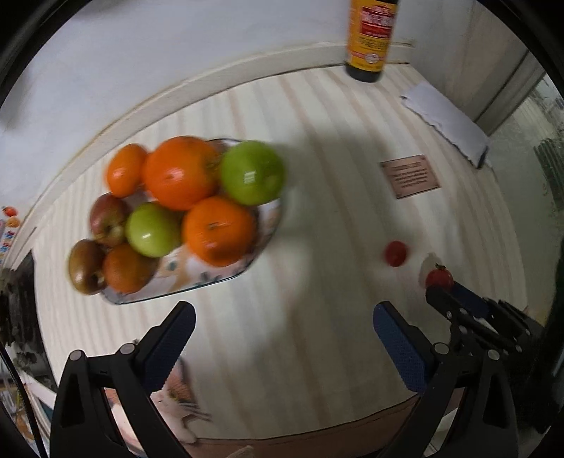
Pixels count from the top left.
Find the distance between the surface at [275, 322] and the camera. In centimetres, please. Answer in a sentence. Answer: It's 19.7 centimetres away.
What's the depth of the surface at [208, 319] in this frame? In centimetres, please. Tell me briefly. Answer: About 20.3 centimetres.
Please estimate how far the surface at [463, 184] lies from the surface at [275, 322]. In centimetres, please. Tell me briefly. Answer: About 29.0 centimetres, straight-line.
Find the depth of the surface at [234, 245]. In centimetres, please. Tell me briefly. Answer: 16.6 centimetres, roughly.
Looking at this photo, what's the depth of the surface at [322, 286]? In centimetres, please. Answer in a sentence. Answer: I'd say 19.9 centimetres.
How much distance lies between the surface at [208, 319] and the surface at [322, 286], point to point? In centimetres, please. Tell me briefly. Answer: Just about 12.1 centimetres.
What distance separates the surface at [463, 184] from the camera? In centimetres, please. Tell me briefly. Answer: 20.4 centimetres.
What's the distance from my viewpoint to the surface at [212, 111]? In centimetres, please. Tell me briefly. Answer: 25.7 centimetres.
